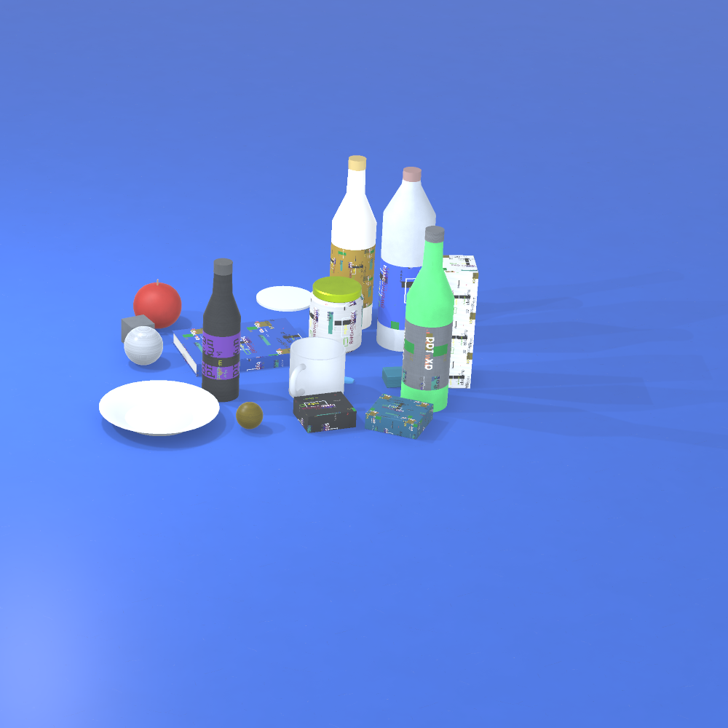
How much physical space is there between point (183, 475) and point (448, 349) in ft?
1.613

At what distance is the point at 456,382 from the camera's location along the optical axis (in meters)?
3.688

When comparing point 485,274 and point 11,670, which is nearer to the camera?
point 11,670

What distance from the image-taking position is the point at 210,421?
11.456 ft

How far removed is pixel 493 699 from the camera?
2.872m

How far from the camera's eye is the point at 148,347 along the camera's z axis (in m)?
3.680

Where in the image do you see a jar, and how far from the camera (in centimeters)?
(337, 311), 374.9 centimeters

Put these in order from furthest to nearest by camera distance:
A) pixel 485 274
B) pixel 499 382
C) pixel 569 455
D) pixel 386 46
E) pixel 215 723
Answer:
1. pixel 386 46
2. pixel 485 274
3. pixel 499 382
4. pixel 569 455
5. pixel 215 723

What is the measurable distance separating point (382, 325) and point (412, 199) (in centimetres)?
23.4

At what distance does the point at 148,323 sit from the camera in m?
3.766

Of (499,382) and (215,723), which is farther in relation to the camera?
(499,382)

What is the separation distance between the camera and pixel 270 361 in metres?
3.724

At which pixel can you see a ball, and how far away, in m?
(143,345), 3.678 m

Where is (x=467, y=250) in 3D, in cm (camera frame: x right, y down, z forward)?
(19.5, -21.4, 423.6)

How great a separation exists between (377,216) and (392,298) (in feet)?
2.033

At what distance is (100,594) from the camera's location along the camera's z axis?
120.42 inches

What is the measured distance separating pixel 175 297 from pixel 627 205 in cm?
109.4

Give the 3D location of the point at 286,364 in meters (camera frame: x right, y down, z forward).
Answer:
(-0.129, 0.001, 3.738)

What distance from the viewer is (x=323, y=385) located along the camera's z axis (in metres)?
3.603
